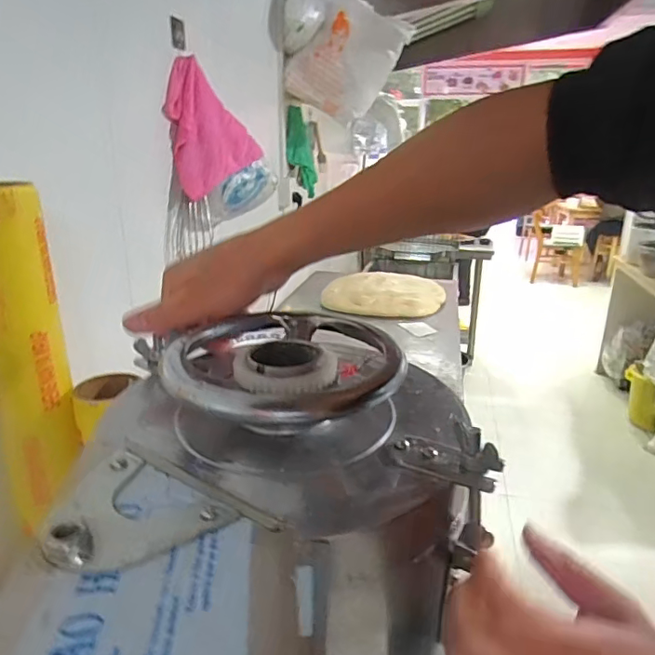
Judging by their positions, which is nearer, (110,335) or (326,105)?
(110,335)

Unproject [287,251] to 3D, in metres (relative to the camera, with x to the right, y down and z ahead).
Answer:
(-0.029, -0.055, 0.377)

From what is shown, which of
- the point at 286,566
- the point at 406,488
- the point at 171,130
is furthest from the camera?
the point at 171,130

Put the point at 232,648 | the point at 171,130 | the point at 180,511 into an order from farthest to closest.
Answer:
1. the point at 171,130
2. the point at 180,511
3. the point at 232,648

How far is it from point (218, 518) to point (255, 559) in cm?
3.2

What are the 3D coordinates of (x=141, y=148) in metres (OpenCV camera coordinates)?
(-0.445, -0.429, 1.253)

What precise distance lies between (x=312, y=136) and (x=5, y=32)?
1.030 m

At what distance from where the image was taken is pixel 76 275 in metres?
1.182

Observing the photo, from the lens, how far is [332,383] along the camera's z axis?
1.087ft

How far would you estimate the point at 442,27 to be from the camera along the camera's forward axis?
6.608ft

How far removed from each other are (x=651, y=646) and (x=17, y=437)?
2.200 ft

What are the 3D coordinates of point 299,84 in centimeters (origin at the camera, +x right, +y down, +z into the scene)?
(-8.7, -74.5, 160.1)

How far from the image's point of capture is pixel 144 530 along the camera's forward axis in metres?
0.245

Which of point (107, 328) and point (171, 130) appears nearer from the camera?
point (171, 130)

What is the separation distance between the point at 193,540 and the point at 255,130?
165.3cm

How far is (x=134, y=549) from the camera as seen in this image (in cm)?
23.4

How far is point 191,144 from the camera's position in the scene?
3.384 feet

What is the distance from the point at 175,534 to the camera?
24.3 cm

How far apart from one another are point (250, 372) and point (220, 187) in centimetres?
83.8

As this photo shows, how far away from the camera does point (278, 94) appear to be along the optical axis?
1.611 metres

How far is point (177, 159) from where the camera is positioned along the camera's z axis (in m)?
1.026

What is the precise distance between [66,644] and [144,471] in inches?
4.06
